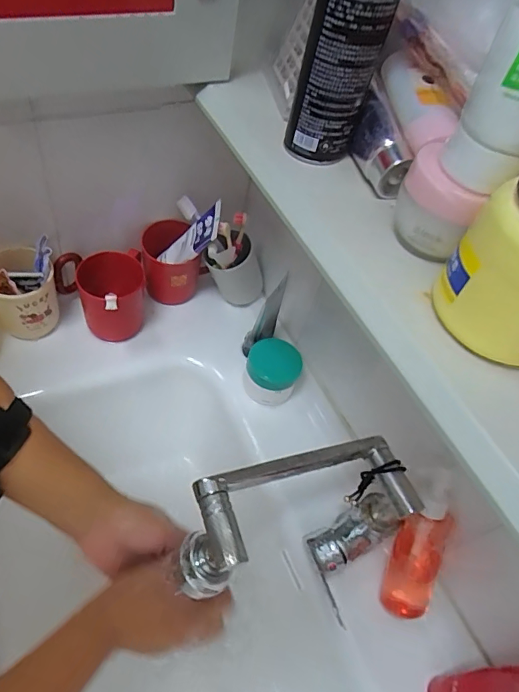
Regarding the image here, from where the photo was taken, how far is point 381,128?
35.2 centimetres

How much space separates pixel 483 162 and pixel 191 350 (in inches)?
17.92

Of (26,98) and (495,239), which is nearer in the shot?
(495,239)

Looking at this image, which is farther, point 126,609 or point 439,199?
point 126,609

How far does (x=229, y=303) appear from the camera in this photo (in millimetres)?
696

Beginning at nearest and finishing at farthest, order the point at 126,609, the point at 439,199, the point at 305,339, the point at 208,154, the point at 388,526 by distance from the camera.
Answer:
the point at 439,199
the point at 126,609
the point at 388,526
the point at 208,154
the point at 305,339

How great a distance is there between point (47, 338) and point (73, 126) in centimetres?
27.4

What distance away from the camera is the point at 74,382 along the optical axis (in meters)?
0.600

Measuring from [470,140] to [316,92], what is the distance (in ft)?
0.413

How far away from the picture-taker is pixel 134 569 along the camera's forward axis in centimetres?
39.5

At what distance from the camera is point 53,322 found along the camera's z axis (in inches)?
23.27

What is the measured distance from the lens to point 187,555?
36.8 centimetres

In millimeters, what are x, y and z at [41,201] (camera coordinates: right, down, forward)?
(-270, -178, 534)

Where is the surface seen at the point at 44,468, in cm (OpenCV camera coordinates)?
(-18.2, 10.3, 36.8)

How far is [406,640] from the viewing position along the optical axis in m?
0.509

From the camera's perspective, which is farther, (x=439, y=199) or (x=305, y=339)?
(x=305, y=339)

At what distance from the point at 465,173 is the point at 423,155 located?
0.039m

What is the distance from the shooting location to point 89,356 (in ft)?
2.016

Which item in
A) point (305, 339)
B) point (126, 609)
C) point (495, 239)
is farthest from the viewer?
point (305, 339)

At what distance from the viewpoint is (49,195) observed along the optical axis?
534 millimetres

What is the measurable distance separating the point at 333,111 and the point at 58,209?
368 millimetres

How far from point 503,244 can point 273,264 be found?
43.4cm

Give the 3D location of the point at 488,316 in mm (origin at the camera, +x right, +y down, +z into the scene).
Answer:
(122, -16, 266)
